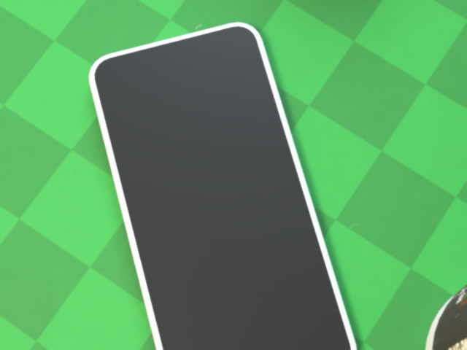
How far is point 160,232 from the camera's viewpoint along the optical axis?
15.34 inches

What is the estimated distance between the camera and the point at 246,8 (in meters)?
0.426

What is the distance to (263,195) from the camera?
394 mm

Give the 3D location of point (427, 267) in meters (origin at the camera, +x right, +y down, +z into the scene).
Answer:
(0.076, 0.036, 0.394)

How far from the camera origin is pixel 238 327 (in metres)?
0.379

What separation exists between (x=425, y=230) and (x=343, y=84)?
0.069 meters

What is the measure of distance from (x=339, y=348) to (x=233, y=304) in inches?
1.70

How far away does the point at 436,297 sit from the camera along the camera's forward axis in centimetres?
39.0

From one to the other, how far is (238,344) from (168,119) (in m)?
0.093

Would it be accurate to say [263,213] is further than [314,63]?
No

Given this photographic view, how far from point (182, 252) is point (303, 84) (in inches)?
3.45

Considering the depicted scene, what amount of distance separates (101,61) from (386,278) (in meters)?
0.143

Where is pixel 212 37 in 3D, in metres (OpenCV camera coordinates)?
(-0.009, -0.056, 0.413)

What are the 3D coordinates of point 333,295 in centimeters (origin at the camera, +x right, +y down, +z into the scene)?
(3.8, 4.6, 38.2)

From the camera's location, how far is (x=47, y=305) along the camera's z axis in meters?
0.390

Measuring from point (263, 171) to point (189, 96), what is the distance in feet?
0.142

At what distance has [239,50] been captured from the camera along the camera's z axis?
0.411 meters

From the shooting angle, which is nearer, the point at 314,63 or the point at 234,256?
the point at 234,256

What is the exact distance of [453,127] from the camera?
41.0cm

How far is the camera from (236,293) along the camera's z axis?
0.383 meters
